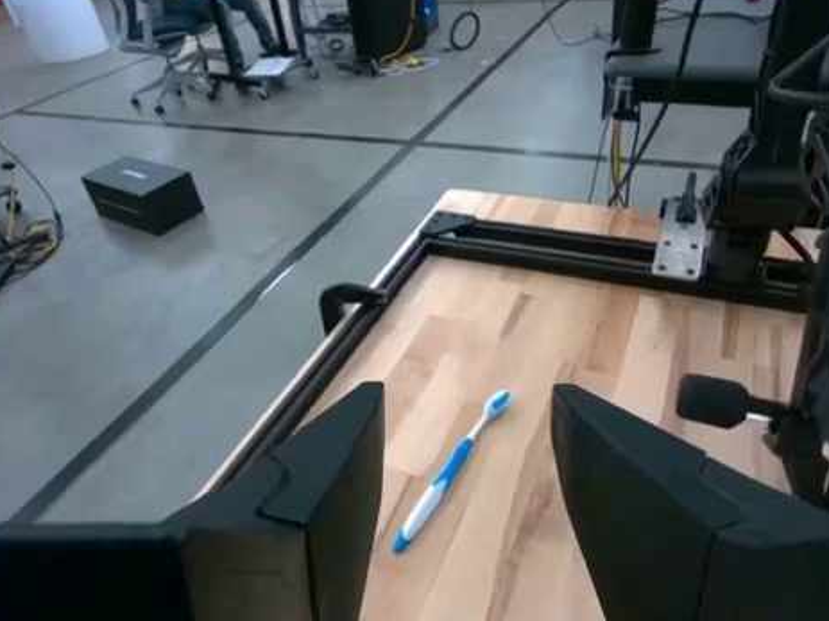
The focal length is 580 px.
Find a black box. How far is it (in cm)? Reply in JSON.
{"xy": [142, 192], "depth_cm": 259.7}
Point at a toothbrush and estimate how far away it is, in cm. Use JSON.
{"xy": [500, 399], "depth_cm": 54.0}
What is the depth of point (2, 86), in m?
4.96
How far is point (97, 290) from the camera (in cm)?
238.2
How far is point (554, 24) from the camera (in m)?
4.88
